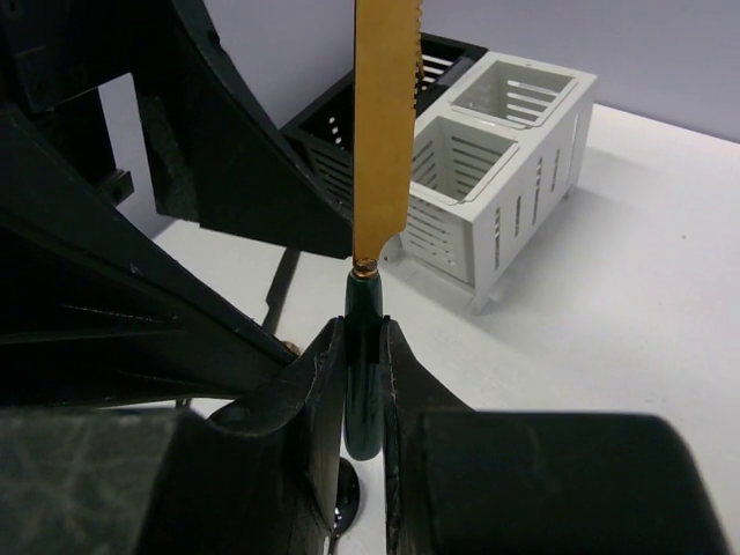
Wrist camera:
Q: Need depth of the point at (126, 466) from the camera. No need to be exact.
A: Roughly 3 centimeters
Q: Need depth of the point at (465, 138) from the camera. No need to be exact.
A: Roughly 38 centimeters
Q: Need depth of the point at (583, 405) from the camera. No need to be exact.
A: Roughly 35 centimeters
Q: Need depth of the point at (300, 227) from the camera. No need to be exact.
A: Roughly 16 centimeters
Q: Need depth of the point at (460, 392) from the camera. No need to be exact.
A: Roughly 38 centimeters
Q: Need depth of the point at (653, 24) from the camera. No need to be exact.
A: Roughly 45 centimeters
